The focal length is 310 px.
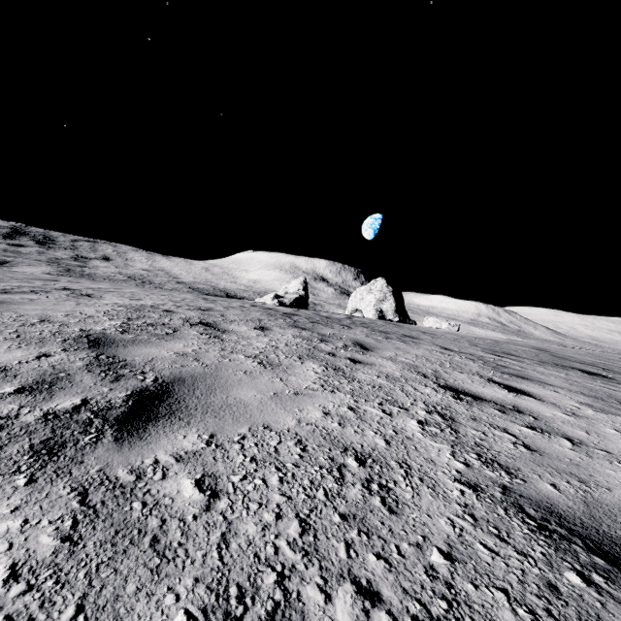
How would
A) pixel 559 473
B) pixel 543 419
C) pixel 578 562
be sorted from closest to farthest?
pixel 578 562, pixel 559 473, pixel 543 419

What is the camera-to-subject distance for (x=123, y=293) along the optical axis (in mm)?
9453

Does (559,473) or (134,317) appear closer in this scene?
(559,473)

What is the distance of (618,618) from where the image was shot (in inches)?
40.4

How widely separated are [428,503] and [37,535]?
60.4 inches

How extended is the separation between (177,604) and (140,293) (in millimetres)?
11245

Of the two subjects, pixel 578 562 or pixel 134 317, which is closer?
pixel 578 562

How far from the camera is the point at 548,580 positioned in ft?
3.72

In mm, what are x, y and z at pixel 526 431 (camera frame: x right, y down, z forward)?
(1798, 1006, 2586)

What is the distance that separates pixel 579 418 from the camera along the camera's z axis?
3150 mm

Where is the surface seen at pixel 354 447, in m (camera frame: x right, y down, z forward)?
(0.27, 0.84, 1.90)

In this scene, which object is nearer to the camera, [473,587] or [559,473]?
[473,587]

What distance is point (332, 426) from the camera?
7.07 feet

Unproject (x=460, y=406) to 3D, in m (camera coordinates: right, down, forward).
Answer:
(1.45, 0.92, 3.00)

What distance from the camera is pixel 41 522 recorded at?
1.06 m

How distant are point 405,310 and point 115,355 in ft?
123

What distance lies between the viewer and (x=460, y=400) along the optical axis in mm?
3189

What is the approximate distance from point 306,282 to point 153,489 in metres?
41.0

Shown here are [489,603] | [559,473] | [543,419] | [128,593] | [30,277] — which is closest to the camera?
[128,593]

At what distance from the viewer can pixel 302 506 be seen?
1.33 metres

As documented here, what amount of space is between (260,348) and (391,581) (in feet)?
11.0

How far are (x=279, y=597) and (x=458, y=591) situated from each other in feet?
1.98

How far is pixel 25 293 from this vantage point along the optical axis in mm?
6027
